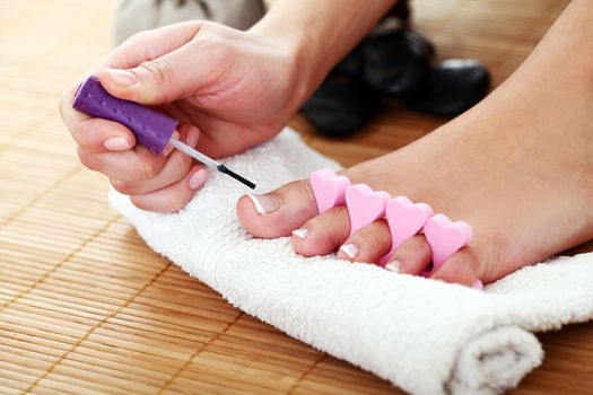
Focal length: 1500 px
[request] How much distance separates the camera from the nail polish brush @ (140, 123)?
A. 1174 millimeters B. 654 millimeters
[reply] B.
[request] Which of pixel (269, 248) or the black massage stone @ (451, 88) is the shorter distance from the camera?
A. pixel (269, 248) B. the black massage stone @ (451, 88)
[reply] A.
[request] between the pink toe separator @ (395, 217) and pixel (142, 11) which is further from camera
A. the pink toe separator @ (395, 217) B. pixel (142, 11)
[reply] B.
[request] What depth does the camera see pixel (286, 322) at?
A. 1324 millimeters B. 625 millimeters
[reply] B.
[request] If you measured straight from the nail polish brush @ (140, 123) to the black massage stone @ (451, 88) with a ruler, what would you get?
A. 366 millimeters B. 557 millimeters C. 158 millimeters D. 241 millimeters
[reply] D.
